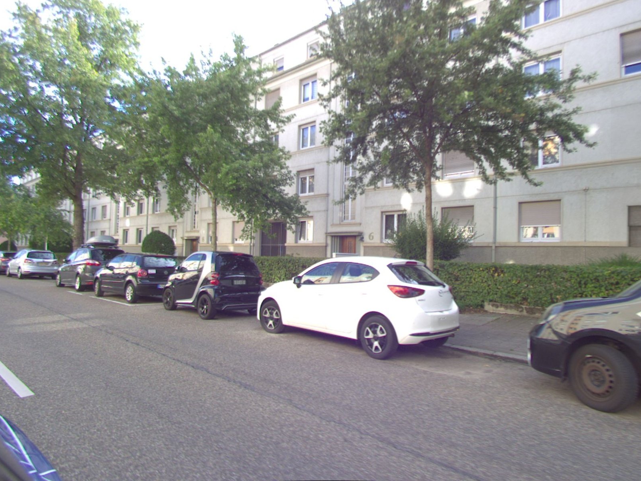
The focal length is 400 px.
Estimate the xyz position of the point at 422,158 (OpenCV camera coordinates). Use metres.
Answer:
(3.03, -2.37, 11.76)

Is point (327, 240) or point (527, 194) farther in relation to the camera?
point (327, 240)

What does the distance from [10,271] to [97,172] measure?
8.67 meters

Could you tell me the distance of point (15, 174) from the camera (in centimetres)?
2608

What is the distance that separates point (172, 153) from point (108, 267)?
19.6 ft

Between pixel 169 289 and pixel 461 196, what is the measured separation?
13738 mm

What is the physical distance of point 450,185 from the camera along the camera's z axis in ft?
62.3

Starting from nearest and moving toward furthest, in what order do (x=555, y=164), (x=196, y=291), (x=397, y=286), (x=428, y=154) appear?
(x=397, y=286) → (x=196, y=291) → (x=428, y=154) → (x=555, y=164)

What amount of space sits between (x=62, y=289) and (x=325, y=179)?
14.6 meters

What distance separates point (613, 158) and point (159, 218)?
1437 inches

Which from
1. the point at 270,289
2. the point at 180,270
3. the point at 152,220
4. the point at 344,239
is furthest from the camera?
the point at 152,220

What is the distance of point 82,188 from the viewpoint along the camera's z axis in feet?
101

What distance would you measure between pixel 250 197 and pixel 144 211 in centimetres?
2692

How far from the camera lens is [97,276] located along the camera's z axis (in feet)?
44.2

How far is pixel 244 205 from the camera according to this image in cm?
1707

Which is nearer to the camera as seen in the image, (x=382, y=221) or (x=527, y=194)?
(x=527, y=194)

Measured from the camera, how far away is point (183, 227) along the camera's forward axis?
36.5 metres

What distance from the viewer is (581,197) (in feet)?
50.2

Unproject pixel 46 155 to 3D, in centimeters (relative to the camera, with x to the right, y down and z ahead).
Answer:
(-2011, -608, 2995)

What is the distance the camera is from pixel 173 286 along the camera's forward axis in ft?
32.8

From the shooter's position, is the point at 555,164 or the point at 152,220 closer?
the point at 555,164

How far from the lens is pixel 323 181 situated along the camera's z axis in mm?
24785

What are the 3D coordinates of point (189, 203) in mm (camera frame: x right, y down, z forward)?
(-6280, -1731, 19363)
